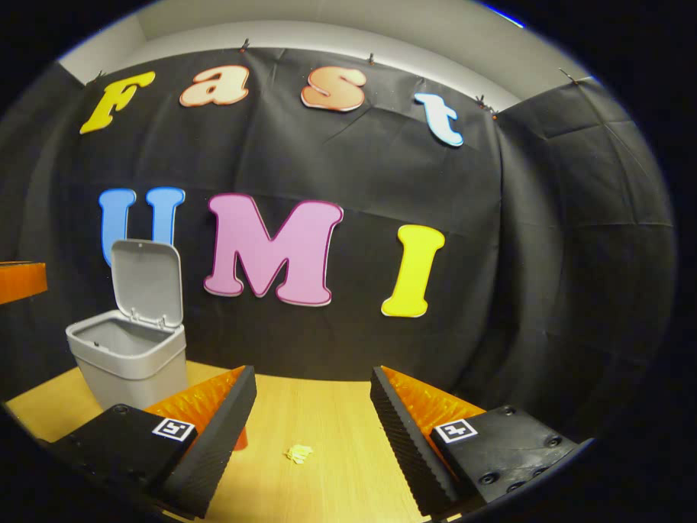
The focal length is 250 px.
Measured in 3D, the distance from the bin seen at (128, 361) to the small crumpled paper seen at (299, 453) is 414 mm.
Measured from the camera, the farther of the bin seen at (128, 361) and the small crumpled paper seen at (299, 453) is the small crumpled paper.
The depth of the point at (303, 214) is 597 mm.
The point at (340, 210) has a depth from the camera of 617 mm.
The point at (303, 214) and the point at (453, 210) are 465 mm apart.
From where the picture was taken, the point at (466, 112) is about 742 mm away.
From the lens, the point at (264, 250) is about 590 mm away.
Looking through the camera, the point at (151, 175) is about 492 mm away.
